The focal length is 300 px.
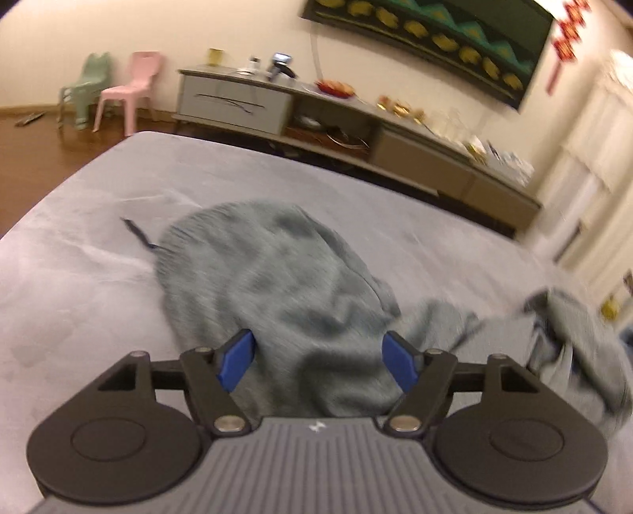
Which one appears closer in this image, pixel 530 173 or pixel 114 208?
pixel 114 208

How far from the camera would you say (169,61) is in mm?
1385

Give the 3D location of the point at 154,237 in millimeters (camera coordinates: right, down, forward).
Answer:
(-194, -40, 309)

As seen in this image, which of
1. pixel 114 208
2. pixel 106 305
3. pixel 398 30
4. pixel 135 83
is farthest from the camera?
pixel 135 83

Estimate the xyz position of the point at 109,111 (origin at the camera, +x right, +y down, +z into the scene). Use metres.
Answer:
(-1.525, -1.167, 1.510)

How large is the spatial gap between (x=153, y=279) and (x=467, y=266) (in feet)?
1.563

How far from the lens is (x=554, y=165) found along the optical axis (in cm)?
143.6

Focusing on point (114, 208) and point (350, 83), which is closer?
point (114, 208)

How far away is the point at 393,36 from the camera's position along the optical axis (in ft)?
3.881

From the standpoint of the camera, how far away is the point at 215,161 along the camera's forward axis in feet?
1.543

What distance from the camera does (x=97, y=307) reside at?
22.3 centimetres

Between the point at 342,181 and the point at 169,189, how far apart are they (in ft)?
1.005

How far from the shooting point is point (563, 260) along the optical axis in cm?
161.0

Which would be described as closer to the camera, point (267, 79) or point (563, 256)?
point (267, 79)

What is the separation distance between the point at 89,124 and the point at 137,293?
2.115 m

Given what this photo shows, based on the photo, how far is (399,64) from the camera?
1366 mm

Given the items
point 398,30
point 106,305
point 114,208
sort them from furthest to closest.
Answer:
1. point 398,30
2. point 114,208
3. point 106,305

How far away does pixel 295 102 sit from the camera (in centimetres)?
138.3

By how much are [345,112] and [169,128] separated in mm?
1122

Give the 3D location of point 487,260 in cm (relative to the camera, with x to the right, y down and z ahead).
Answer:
(33.1, -1.9, 50.8)

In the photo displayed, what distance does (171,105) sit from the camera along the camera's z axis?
160.4cm

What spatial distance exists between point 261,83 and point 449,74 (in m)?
1.108

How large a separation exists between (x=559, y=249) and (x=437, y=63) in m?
1.479
